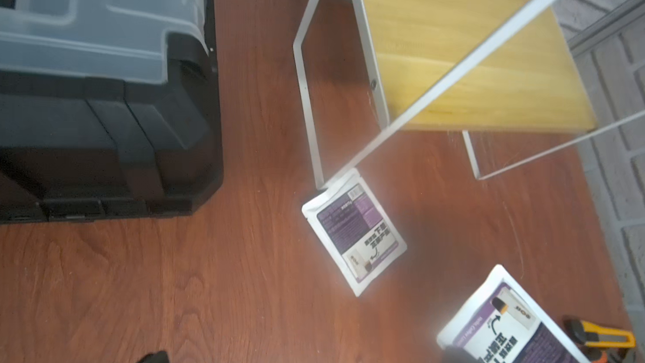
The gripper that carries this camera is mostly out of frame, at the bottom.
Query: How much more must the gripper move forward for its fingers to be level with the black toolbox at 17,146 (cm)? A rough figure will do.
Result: 7 cm ahead.
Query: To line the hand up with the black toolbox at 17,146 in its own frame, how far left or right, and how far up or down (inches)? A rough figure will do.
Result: Go 5 in left and 2 in up.
